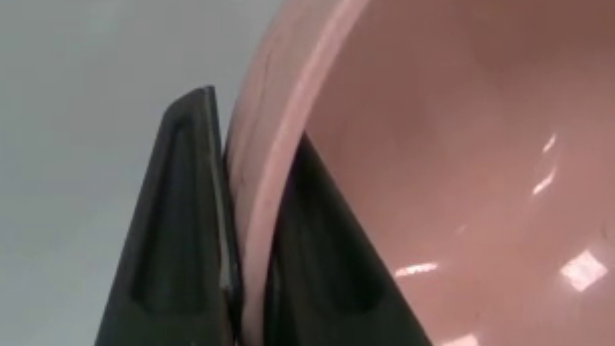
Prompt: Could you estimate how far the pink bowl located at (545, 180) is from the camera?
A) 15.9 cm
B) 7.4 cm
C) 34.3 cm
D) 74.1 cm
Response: A) 15.9 cm

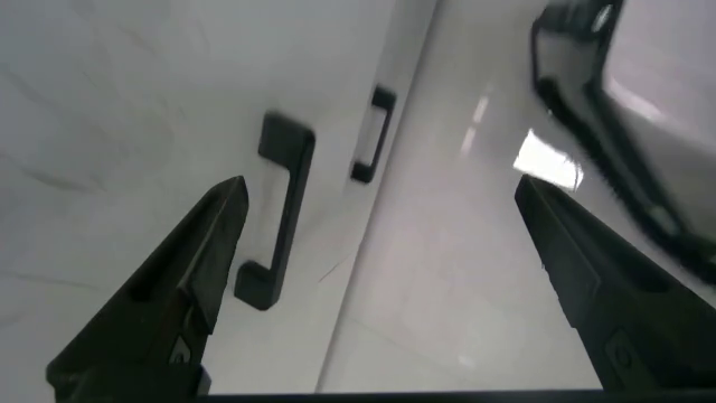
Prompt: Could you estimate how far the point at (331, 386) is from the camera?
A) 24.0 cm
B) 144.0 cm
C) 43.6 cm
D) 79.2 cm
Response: D) 79.2 cm

